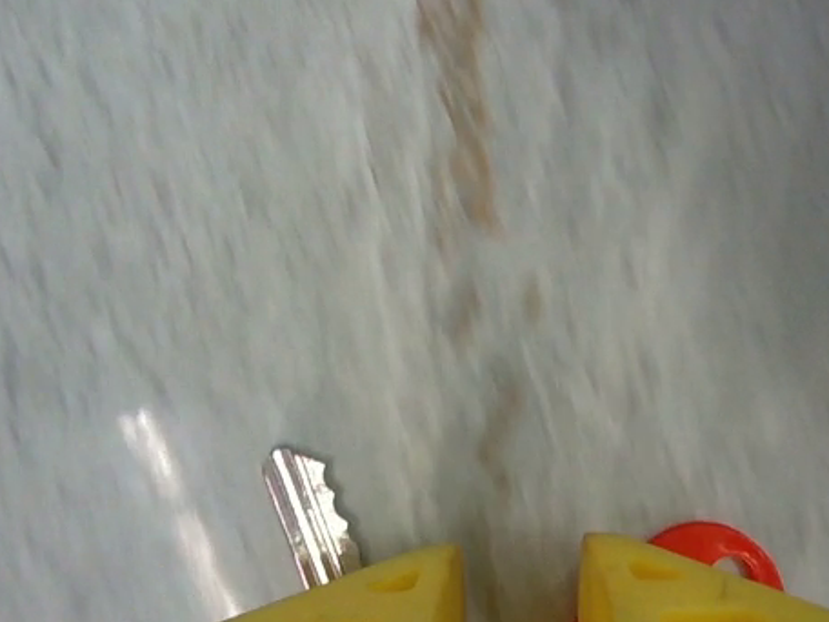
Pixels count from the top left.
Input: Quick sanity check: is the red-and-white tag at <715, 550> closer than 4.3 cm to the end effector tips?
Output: Yep
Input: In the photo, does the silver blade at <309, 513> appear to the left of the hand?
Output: Yep
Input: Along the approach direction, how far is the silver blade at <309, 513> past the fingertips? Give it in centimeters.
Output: 0.5 cm
